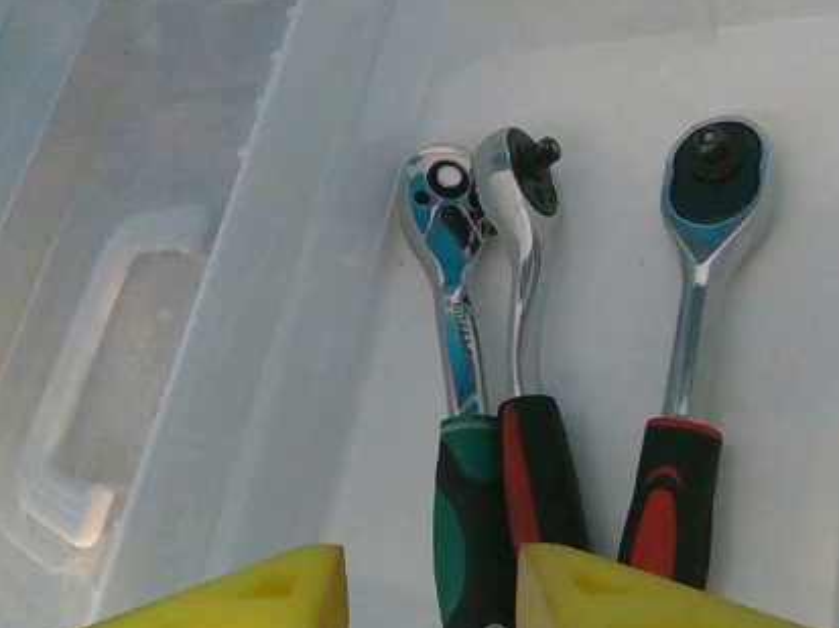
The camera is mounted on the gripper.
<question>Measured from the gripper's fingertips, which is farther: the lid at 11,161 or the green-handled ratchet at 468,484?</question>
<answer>lid</answer>
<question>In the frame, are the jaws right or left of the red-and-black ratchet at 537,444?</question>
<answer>left</answer>
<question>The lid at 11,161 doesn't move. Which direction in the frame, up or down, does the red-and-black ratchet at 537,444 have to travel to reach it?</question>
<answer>up</answer>
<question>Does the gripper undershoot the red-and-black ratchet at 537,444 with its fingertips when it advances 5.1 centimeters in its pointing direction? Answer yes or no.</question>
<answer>yes</answer>
